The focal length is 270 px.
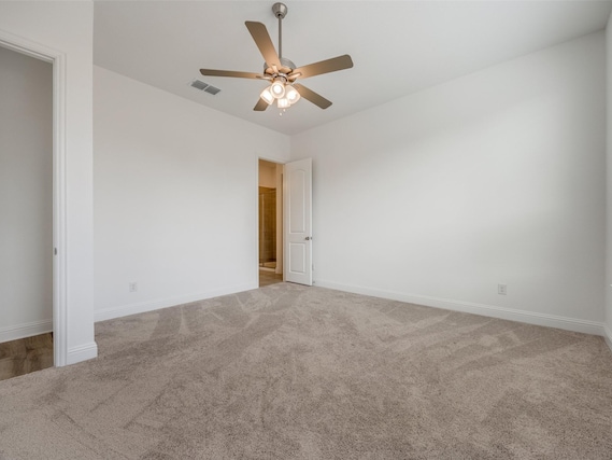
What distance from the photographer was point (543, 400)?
1.57 m

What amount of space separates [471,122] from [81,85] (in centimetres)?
390

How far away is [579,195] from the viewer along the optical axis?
255 cm

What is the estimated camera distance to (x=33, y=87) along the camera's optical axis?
288 centimetres

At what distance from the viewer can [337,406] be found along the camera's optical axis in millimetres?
1576

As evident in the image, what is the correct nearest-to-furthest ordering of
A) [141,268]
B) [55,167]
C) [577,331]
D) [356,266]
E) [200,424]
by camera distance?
[200,424] < [55,167] < [577,331] < [141,268] < [356,266]

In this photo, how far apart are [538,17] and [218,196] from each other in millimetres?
4157

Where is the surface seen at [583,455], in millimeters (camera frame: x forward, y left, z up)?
(1191, -1283, -1037)

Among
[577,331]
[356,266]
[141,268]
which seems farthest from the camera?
[356,266]

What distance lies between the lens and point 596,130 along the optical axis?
246 cm

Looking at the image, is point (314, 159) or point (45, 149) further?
point (314, 159)

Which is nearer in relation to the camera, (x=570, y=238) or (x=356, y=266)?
(x=570, y=238)

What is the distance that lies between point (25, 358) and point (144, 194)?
76.6 inches

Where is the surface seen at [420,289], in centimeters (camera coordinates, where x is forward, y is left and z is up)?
(362, -157, -81)

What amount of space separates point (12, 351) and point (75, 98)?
2.23m

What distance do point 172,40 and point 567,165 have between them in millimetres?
4108

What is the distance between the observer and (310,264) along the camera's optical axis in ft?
15.9

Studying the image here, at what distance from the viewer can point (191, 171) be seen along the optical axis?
3.97m

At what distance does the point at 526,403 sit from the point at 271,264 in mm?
6530

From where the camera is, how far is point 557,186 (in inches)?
104

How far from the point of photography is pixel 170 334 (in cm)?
273

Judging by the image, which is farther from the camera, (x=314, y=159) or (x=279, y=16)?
(x=314, y=159)

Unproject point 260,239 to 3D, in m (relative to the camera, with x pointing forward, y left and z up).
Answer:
(7.92, 1.28, -0.28)
